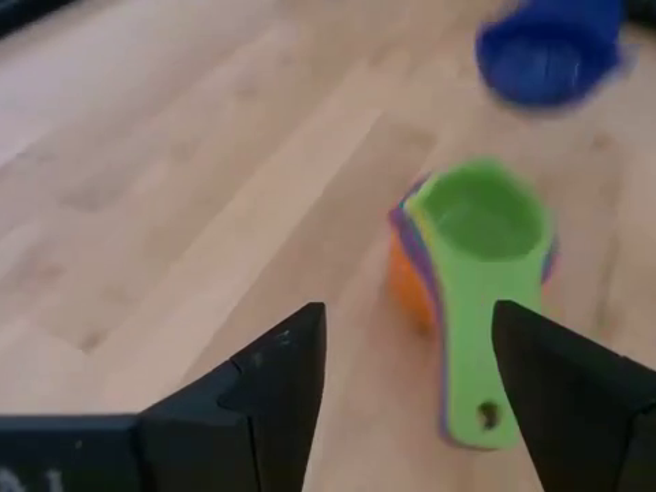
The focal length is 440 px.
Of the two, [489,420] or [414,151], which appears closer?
[489,420]

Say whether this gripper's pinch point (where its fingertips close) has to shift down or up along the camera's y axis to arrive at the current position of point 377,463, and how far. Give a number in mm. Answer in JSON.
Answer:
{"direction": "down", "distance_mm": 83}

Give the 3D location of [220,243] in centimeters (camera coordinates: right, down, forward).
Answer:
(-6.4, -0.1, 27.7)

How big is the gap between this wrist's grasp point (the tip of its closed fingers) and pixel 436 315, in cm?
8.9

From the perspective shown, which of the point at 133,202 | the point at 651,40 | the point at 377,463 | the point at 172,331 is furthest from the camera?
the point at 651,40

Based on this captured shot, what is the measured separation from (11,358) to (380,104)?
0.291m

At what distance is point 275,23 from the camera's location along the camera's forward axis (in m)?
0.421

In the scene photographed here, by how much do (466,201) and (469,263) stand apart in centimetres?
4.8

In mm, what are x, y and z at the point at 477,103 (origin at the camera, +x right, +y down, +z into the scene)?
(127, -121, 365)

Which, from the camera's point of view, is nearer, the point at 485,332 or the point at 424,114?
the point at 485,332

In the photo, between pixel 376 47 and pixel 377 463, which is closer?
pixel 377 463

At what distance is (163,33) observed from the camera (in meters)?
0.403

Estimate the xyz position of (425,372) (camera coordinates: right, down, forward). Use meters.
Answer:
(0.053, 0.068, 0.232)

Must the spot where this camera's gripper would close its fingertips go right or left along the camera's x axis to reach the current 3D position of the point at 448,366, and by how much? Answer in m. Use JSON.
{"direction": "right", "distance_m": 0.029}

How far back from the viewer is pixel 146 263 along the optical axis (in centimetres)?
26.8

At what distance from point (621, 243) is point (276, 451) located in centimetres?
30.1

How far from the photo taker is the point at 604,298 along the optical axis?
0.849 ft

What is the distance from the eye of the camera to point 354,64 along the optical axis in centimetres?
39.0

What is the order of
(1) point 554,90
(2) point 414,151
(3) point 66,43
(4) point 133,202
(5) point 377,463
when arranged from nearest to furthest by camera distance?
(1) point 554,90 < (5) point 377,463 < (4) point 133,202 < (2) point 414,151 < (3) point 66,43

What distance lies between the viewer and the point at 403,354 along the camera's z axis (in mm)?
238

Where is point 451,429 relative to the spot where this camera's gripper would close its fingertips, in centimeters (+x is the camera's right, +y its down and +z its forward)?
(2.7, 5.0, 5.7)

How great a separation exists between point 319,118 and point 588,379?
311mm

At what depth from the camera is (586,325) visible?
9.78 inches

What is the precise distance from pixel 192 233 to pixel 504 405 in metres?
0.203

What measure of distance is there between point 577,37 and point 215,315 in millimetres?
217

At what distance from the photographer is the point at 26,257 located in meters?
0.268

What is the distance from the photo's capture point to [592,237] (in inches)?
11.27
